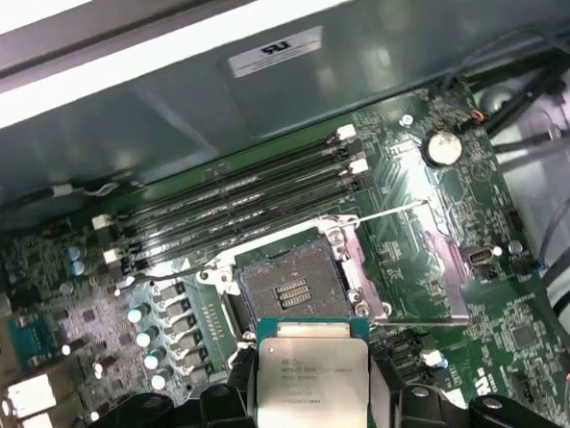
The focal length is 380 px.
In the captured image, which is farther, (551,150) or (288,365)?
(551,150)

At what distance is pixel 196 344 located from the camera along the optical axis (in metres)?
0.224

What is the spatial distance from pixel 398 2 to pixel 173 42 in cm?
7.2

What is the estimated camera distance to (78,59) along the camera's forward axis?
0.266 ft

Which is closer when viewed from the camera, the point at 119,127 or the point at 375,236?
the point at 119,127

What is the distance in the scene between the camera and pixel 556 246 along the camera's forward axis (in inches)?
9.43

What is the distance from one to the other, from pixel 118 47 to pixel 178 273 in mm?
168

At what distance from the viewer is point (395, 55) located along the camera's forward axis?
0.162m

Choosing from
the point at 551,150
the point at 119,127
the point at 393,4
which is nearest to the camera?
the point at 393,4

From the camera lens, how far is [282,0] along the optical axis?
8.0 centimetres

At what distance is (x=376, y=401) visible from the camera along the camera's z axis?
13.5cm

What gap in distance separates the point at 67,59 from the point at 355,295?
186 mm

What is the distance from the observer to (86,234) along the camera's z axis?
0.233 m

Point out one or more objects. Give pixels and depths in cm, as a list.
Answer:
- cpu (312, 371): 14.7 cm
- open socket (289, 289): 22.8 cm

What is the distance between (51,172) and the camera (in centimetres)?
16.3

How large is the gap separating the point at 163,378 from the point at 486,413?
0.594 ft

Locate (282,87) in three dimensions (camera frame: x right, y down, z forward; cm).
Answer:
(-0.1, -5.1, 15.4)

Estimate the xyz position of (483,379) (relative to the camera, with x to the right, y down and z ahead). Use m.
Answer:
(0.120, 0.100, 0.226)
